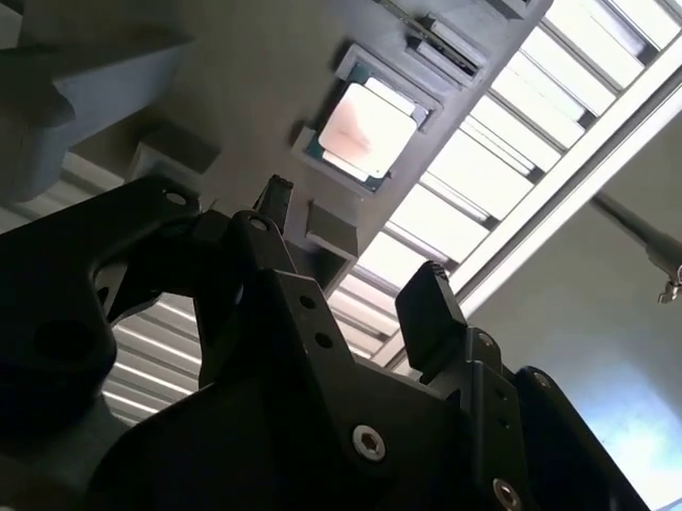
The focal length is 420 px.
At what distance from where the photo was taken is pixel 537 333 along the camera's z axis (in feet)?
4.770

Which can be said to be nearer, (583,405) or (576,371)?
(576,371)

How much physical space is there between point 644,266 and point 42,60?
5.175ft

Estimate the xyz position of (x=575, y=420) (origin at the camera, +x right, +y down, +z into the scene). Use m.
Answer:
(0.055, 0.039, 0.098)

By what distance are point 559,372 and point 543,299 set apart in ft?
1.240

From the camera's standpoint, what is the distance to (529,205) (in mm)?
270

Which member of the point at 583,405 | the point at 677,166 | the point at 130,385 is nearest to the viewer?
the point at 130,385

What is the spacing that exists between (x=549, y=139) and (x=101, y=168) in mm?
268

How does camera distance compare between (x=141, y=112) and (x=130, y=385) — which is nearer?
(x=141, y=112)

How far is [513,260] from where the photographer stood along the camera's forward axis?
0.953 ft

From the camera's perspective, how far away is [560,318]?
4.656ft

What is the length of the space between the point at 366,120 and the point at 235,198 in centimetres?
9.5

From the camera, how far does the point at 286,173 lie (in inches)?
9.83

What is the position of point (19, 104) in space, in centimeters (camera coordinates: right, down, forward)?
(-7.5, -3.5, 9.7)

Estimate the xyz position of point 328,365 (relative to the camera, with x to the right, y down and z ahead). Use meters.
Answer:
(-0.002, 0.019, 0.073)

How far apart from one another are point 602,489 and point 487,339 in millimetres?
44

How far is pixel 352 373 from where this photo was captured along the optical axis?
2.92 inches

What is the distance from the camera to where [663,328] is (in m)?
1.453

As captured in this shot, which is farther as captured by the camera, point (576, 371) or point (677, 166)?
point (576, 371)

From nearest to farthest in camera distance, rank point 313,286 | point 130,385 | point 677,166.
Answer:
point 313,286 → point 130,385 → point 677,166

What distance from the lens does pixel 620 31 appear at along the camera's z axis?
21.9 centimetres

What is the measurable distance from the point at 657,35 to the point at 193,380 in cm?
38.6

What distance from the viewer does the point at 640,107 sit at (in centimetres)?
23.8
